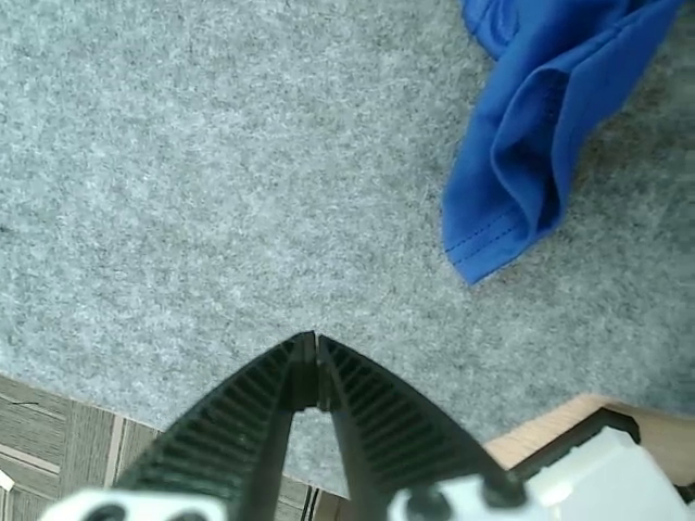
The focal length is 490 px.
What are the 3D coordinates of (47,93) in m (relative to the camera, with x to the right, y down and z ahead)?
(-0.129, -0.073, 0.213)

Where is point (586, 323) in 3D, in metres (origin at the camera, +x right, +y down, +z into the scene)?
(0.096, 0.025, 0.195)

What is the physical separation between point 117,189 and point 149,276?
41 millimetres

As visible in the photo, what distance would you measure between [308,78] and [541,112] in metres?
0.089

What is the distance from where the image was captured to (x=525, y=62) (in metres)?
0.150

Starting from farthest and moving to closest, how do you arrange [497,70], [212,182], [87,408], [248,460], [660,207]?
[87,408], [212,182], [660,207], [497,70], [248,460]

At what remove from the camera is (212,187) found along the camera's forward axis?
0.689ft

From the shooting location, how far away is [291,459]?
0.238 m

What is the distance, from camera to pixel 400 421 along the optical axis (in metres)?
0.093

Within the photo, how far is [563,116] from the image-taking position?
14.4 cm

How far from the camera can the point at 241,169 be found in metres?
0.206

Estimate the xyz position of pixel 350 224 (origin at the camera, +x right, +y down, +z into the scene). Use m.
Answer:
(0.002, -0.016, 0.204)

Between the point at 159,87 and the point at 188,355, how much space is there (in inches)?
4.74

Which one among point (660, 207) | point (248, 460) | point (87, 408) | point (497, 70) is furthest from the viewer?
point (87, 408)

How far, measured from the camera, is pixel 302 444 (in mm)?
235

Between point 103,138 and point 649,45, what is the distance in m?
0.205

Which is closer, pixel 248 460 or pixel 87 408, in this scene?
pixel 248 460

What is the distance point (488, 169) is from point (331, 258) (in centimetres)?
7.4

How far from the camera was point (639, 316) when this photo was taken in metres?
0.191

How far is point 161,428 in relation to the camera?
0.810 feet

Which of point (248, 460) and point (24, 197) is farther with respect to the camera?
point (24, 197)

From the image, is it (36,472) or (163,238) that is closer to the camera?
(163,238)

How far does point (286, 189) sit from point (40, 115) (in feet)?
0.376
